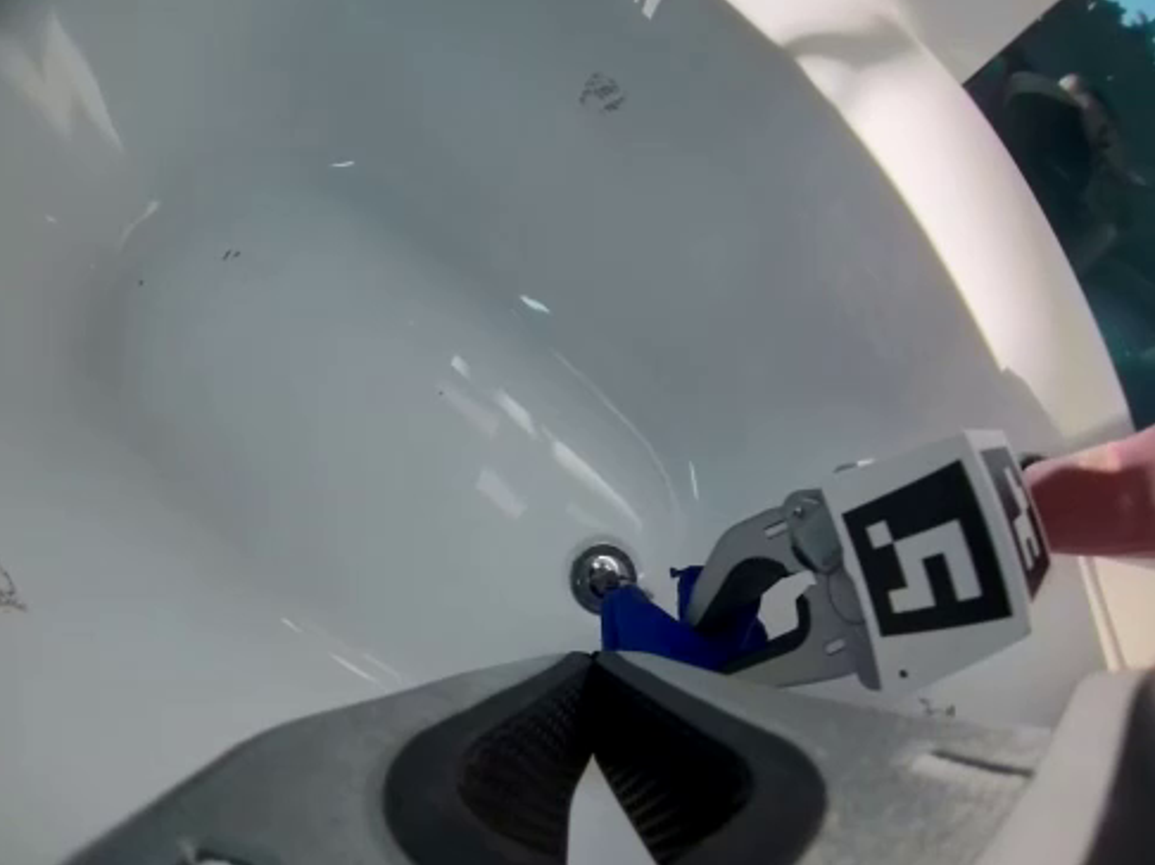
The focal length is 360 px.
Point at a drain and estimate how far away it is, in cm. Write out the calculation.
Position in the image: (602, 566)
Edges: (575, 596), (622, 552)
Span in pixels = √((622 - 575)² + (596 - 552)²) = 64 px
True span ≈ 6.2 cm
Distance from the camera = focal length · true span / span in pixels = 360 · 6.2 / 64 = 34.9 cm
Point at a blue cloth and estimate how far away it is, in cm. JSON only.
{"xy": [633, 623], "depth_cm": 22.0}
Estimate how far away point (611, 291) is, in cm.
32.2
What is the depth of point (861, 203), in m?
0.193
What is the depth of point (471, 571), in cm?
29.6
